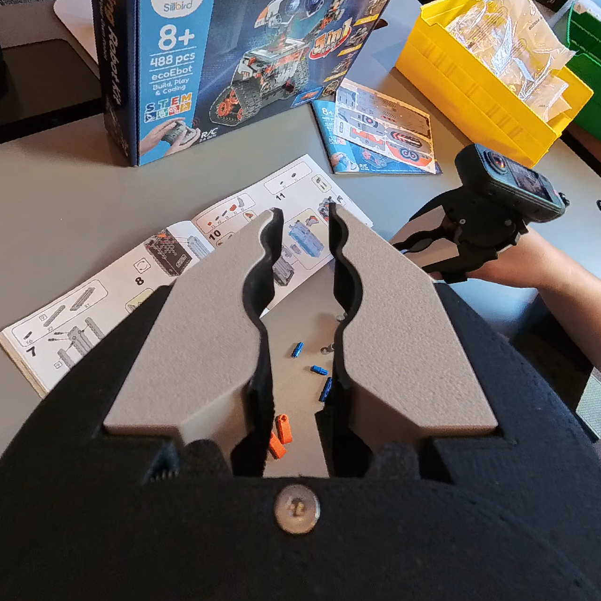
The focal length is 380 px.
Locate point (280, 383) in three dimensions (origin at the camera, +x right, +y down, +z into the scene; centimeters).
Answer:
(-1.8, 7.3, 37.0)

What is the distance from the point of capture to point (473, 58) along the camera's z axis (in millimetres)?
509

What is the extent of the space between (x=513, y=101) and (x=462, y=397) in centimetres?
60.9

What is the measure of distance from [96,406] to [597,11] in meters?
1.349

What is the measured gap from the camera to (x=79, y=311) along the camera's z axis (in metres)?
0.329

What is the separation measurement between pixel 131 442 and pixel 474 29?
743mm

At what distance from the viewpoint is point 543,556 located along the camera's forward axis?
5.1 cm

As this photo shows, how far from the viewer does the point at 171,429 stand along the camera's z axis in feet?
0.224

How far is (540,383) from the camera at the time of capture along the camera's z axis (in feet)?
0.240

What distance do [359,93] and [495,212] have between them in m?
0.318

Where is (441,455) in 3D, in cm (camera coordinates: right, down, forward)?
(2.2, 2.4, 6.4)

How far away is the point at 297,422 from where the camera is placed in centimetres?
36.4

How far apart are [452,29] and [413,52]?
72mm

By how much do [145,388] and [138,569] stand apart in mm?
30

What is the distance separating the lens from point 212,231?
388 mm

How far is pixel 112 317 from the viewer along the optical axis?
13.15 inches

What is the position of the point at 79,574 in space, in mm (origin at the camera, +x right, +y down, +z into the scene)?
(-26, 31, 51)

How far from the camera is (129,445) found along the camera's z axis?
2.62 inches
